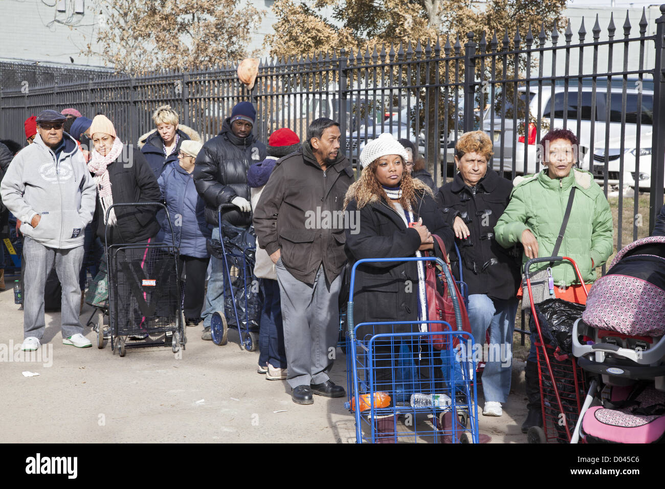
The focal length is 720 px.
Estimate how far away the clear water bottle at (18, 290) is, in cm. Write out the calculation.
Opposite edges: (16, 279), (19, 304)
True span ~ 30.4 cm
Apparent span = sqrt((19 - 16)**2 + (304 - 279)**2) = 25 px
Depth = focal length * true span / apparent span = 720 * 30.4 / 25 = 875.5 cm
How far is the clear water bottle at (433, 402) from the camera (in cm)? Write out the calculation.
Opposite edges: (409, 400), (451, 401)
True span ~ 24.3 cm
Apparent span = sqrt((451 - 409)**2 + (401 - 400)**2) = 42 px
Depth = focal length * true span / apparent span = 720 * 24.3 / 42 = 416.6 cm
